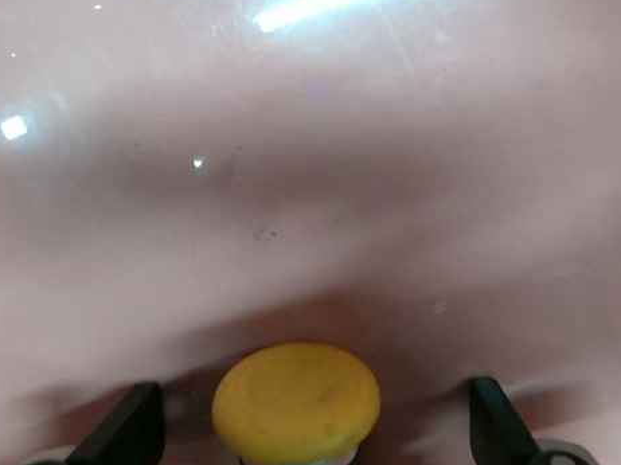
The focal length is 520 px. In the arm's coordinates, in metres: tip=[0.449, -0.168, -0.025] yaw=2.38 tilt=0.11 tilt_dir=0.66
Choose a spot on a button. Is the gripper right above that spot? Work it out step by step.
Button: pixel (297, 406)
Going straight down, the gripper lands at: (318, 388)
Offset right in the image ≈ -0.002 m
Offset up in the image ≈ 0.018 m, ignoring height (the point only appears below the landing spot because of the viewpoint)
Image right, in the arm's axes = (cos(yaw), sin(yaw)) = (cos(2.38), sin(2.38)) = (-0.724, 0.690)
Image up, in the arm's axes = (-sin(yaw), cos(yaw)) = (-0.690, -0.724)
Move = offset right · image right + offset up · image up = -0.002 · (-0.724, 0.690) + 0.018 · (-0.690, -0.724) = (-0.011, -0.014) m
New position = tip + move = (0.449, -0.168) + (-0.011, -0.014) = (0.438, -0.182) m
Length of the move = √((-0.011)² + (-0.014)²) = 0.018 m
Lined up (within 0.02 m)? 0.018 < 0.02, so yes
